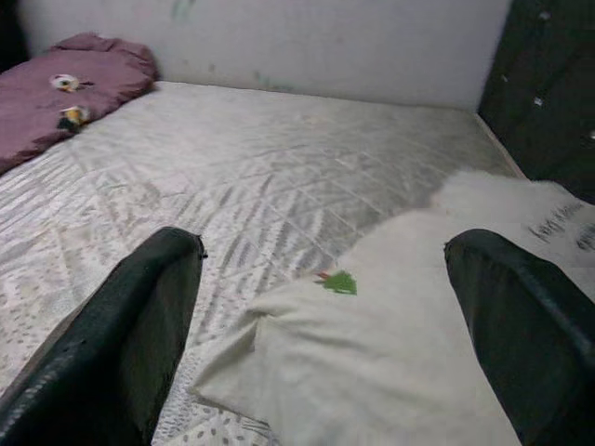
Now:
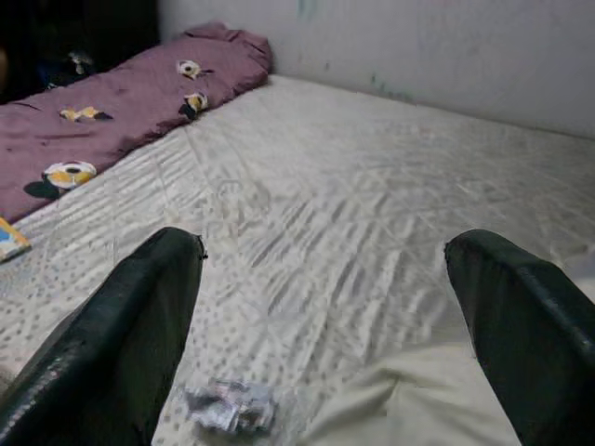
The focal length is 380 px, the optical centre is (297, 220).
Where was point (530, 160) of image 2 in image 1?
[397, 130]
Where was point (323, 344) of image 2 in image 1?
[213, 310]
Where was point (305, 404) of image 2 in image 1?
[196, 362]
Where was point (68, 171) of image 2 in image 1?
out of view
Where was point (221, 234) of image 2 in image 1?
[111, 235]
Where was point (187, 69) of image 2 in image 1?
[63, 83]
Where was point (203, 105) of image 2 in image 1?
[84, 117]
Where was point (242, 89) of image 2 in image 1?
[126, 98]
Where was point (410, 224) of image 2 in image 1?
[292, 198]
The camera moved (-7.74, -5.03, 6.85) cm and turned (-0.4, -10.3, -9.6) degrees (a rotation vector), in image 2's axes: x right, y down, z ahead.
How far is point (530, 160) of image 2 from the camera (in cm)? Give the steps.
Match in image 1: (397, 130)
Lens distortion: small
With the camera's turn undone = (397, 130) rotated by (0.4, 10.3, 9.6) degrees = (490, 146)
Disparity in x = 490 - 530 = -40 px
Pixels from centre = 490 - 297 = 193 px
Depth = (focal length * move right - pixels from centre * move ahead) / disparity = (380 * (-7.74) - 193 * 6.85) / (-40) = (-2941.2 - 1322.05) / (-40) = -4263.25 / (-40) = 106.6 cm
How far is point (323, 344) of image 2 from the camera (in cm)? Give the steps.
Match in image 1: (213, 310)
Lens distortion: small
With the camera's turn undone = (213, 310) rotated by (0.4, 10.3, 9.6) degrees = (269, 296)
Disparity in x = 269 - 323 = -54 px
Pixels from centre = 269 - 297 = -28 px
Depth = (focal length * move right - pixels from centre * move ahead) / disparity = (380 * (-7.74) - (-28) * 6.85) / (-54) = (-2941.2 - (-191.8)) / (-54) = -2749.4 / (-54) = 50.9 cm
